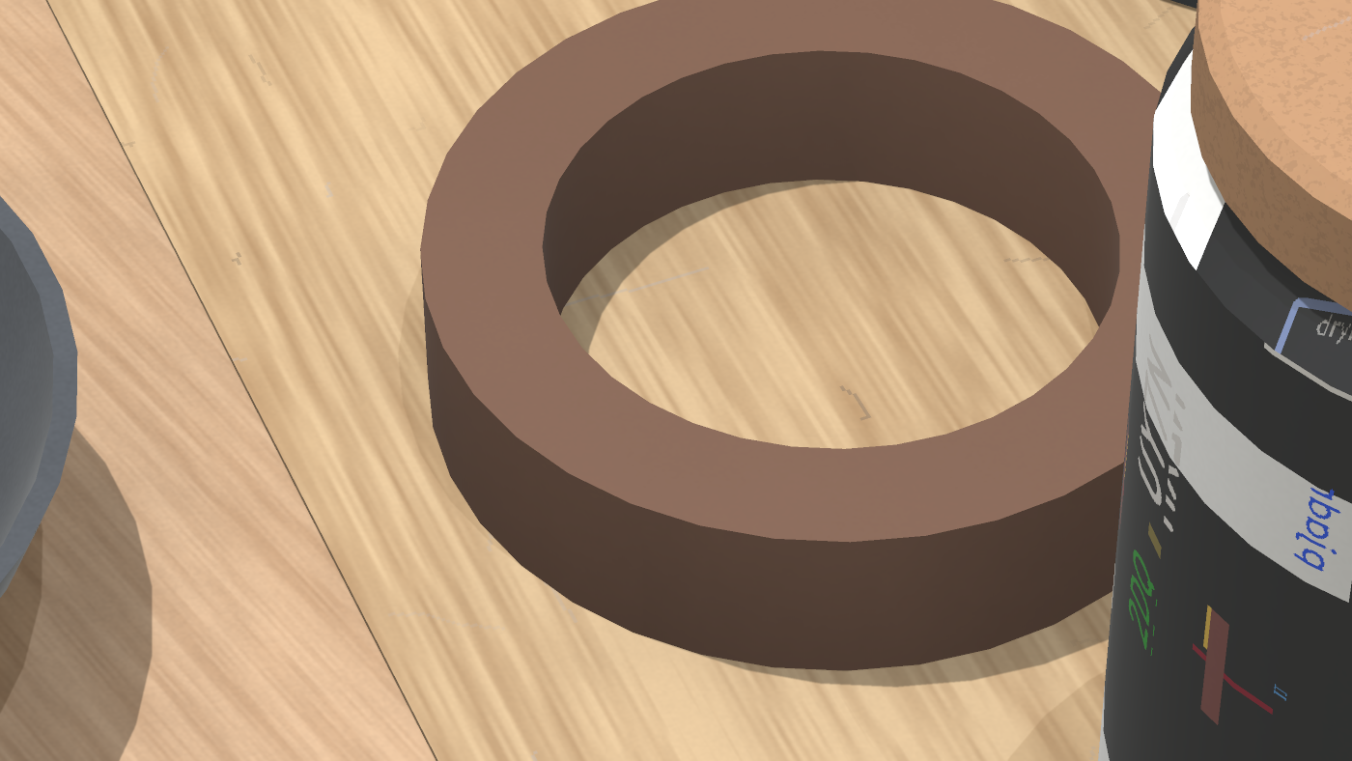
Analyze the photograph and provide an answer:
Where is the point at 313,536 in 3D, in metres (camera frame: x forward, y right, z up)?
(0.633, -0.047, -0.020)

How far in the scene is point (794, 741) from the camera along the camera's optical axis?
1.988ft

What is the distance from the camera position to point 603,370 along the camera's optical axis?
619 millimetres

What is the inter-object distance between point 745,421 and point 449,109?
7.5 cm

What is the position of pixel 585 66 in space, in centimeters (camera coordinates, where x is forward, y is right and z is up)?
(66.0, -1.2, 4.3)

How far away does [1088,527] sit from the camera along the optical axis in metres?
0.611

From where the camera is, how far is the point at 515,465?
2.016ft

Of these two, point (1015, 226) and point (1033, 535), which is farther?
point (1015, 226)

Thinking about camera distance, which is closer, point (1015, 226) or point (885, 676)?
point (885, 676)

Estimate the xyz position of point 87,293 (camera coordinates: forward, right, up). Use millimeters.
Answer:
(665, -81, 12)

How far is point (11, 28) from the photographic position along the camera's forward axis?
0.705 meters

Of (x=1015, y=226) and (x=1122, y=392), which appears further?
(x=1015, y=226)

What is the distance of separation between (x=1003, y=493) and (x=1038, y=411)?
0.60 inches

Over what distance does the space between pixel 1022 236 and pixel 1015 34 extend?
1.11 inches

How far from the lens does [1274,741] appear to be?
1.638 ft

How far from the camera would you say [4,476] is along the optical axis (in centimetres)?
60.7

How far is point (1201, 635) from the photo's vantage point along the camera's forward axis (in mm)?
501

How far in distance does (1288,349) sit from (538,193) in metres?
0.196

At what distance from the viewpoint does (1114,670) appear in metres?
0.533

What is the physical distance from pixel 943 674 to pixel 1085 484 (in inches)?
1.24

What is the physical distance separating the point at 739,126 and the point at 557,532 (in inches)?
3.15
